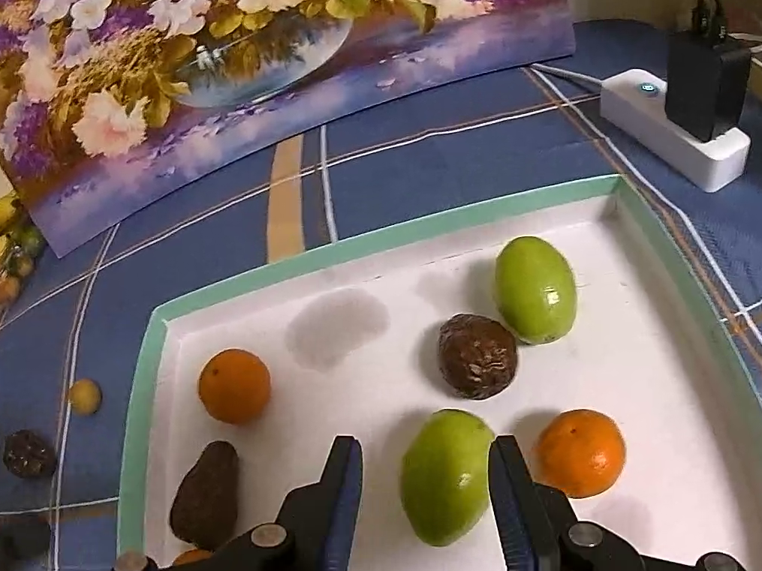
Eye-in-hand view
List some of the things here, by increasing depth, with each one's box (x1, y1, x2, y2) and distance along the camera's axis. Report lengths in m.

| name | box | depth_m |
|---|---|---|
| orange fruit | [535, 409, 626, 498] | 0.154 |
| green mango | [399, 409, 494, 547] | 0.158 |
| brown wrinkled passion fruit | [438, 314, 518, 400] | 0.187 |
| green mango | [495, 236, 577, 344] | 0.191 |
| black power adapter | [664, 31, 751, 142] | 0.194 |
| orange fruit | [198, 349, 270, 425] | 0.206 |
| white power strip | [601, 69, 751, 192] | 0.267 |

